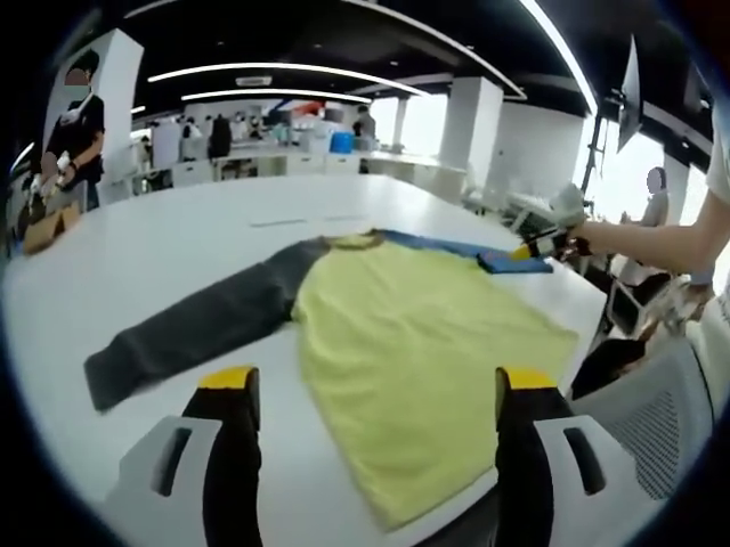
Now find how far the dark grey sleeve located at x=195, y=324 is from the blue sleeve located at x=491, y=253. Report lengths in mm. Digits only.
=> 563
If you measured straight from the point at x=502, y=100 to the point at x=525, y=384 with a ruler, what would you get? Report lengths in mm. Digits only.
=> 5091
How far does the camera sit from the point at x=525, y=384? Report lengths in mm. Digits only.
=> 83
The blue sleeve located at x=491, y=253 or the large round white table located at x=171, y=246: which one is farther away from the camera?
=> blue sleeve
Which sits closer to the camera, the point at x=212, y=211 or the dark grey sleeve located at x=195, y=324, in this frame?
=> dark grey sleeve located at x=195, y=324
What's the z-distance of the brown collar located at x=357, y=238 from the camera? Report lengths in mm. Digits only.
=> 469
